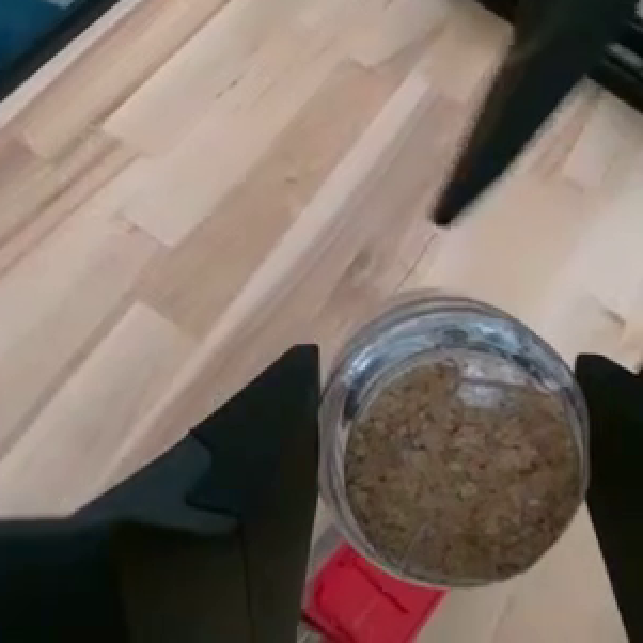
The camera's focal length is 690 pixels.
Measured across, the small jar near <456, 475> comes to 3.3 centimetres.
